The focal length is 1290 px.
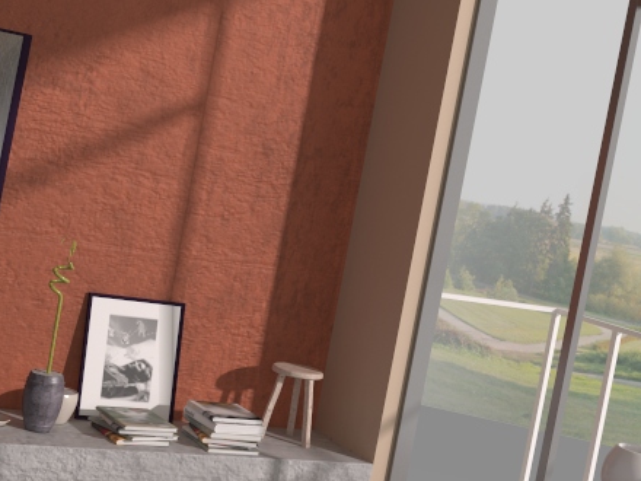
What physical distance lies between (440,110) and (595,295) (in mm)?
17071

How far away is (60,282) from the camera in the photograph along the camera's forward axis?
5.33 meters

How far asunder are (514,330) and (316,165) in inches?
662

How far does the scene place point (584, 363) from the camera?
22298mm

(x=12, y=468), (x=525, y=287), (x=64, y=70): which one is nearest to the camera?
(x=12, y=468)

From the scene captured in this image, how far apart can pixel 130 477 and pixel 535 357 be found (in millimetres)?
17774

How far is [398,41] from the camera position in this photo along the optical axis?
6143 millimetres

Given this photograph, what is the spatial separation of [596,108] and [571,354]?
17756 mm

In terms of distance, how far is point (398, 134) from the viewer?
603 cm

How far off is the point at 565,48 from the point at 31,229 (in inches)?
702

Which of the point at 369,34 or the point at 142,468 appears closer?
the point at 142,468

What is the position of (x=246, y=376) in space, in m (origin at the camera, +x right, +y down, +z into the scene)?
(-0.35, 0.65, 6.14)

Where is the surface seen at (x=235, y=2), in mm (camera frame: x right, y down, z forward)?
(-386, -1079, 5846)

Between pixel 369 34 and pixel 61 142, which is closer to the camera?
pixel 61 142

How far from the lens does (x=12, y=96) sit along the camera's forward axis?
5039mm

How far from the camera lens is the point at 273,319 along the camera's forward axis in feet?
20.2

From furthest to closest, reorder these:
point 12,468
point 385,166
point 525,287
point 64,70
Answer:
point 525,287 > point 385,166 > point 64,70 > point 12,468

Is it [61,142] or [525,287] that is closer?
[61,142]

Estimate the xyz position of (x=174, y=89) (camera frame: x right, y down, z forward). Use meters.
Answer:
(-0.65, -0.67, 5.77)

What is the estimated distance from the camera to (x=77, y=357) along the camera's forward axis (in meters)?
5.73

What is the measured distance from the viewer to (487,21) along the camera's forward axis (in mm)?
5772

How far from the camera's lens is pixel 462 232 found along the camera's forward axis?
22644mm

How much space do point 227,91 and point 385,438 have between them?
1.73 meters
